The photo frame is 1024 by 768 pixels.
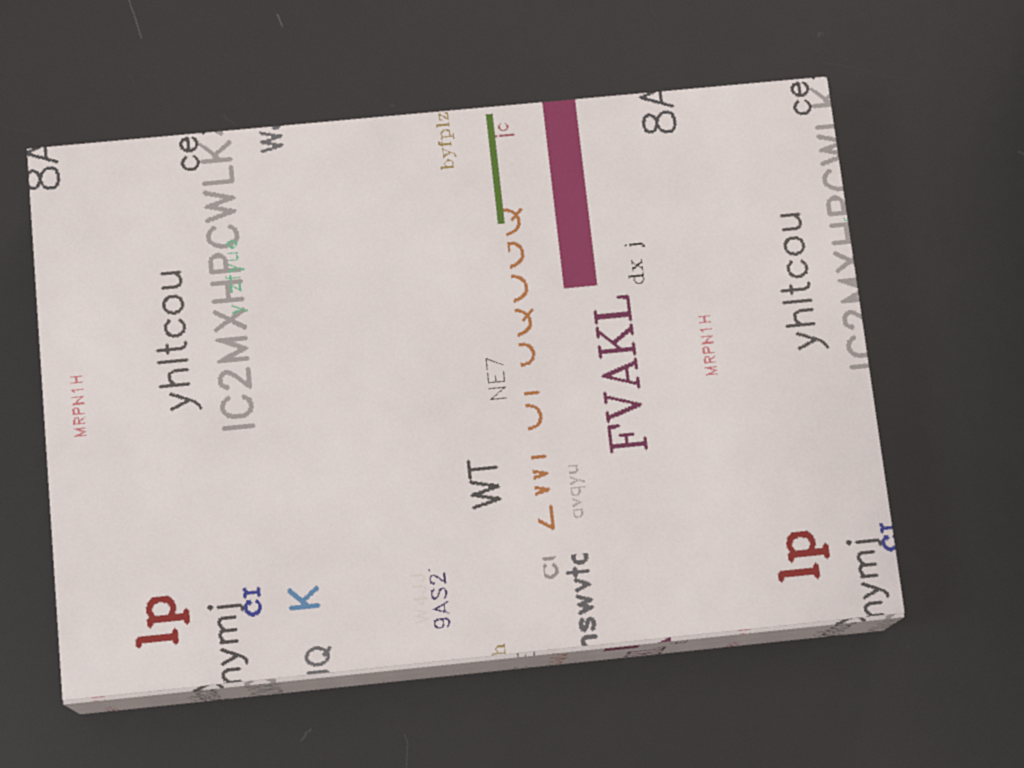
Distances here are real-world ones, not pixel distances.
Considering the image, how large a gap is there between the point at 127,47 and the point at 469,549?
0.574 feet

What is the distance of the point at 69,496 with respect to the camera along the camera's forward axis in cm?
58.6

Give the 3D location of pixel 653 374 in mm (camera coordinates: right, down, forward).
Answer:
(36, -2, 598)

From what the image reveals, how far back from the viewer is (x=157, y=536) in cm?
58.5

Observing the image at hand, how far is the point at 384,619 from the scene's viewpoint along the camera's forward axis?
582 mm

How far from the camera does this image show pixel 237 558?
58.4 cm

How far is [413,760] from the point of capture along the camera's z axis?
0.603m

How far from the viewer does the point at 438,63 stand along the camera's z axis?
646 mm

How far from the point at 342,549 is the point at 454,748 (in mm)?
63

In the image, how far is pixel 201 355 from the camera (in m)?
0.595

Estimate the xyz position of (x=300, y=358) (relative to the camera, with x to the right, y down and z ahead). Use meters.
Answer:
(-0.054, -0.007, 0.596)

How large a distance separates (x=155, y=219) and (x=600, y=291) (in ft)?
0.383

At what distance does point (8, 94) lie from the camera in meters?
0.640

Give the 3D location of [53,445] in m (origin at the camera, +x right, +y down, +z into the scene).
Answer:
(-0.116, 0.016, 0.589)

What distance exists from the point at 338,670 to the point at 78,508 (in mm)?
77

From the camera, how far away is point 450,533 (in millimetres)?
587

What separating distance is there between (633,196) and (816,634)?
0.124 m

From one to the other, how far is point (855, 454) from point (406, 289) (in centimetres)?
12.3
